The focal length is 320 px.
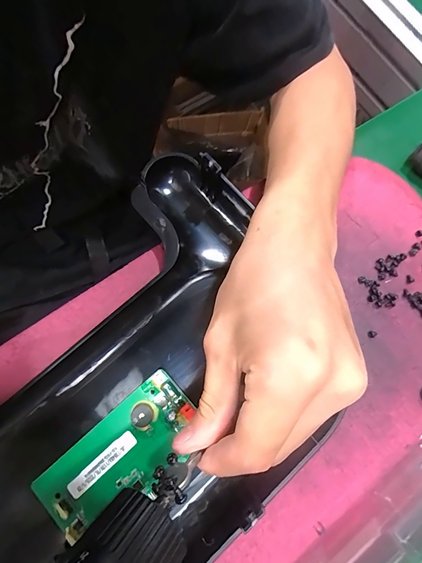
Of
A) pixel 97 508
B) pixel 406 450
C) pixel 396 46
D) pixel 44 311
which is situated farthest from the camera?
pixel 44 311

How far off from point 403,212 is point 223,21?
200 millimetres

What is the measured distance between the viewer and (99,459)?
0.680ft

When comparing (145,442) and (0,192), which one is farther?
(0,192)

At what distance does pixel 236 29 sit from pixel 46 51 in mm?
133

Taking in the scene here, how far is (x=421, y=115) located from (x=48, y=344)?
1.229 ft

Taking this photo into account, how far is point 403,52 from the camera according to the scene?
0.32 metres

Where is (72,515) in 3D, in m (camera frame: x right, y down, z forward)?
(-0.086, 0.145, 0.199)

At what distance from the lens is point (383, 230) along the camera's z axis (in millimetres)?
258

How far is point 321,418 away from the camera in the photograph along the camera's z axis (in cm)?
12.5

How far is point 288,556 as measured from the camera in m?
0.21

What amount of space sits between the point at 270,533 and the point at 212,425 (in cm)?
12.3

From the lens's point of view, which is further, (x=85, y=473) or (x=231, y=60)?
(x=231, y=60)

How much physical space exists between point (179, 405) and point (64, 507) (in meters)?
0.09

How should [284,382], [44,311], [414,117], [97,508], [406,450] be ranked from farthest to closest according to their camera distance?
[44,311]
[414,117]
[406,450]
[97,508]
[284,382]

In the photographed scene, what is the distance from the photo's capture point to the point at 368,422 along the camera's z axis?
22.9 centimetres

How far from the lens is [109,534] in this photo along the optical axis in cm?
10.8

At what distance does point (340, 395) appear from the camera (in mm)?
119

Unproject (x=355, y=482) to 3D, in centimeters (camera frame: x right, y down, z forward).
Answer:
(9.8, 13.7, 21.9)

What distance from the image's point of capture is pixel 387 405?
232 millimetres

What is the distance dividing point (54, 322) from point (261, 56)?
0.832 feet

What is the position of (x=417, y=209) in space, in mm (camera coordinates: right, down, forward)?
(170, -59, 265)

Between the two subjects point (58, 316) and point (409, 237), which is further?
point (409, 237)
